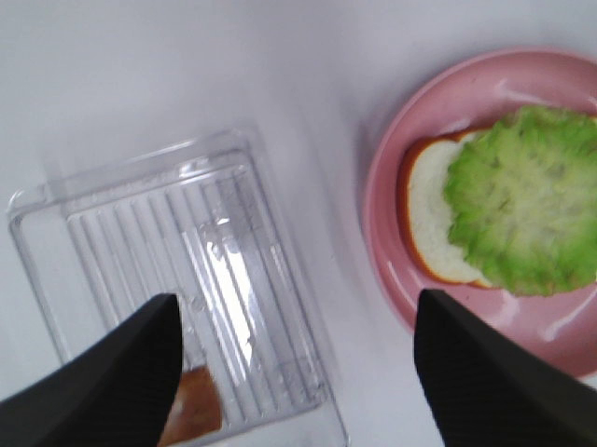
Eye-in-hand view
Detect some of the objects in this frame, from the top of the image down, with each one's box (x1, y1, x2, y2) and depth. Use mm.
1. pink bowl: [364, 47, 597, 376], 307 mm
2. brown food piece: [396, 127, 490, 289], 286 mm
3. clear plastic tray: [9, 132, 346, 446], 296 mm
4. brown food piece: [158, 367, 222, 447], 297 mm

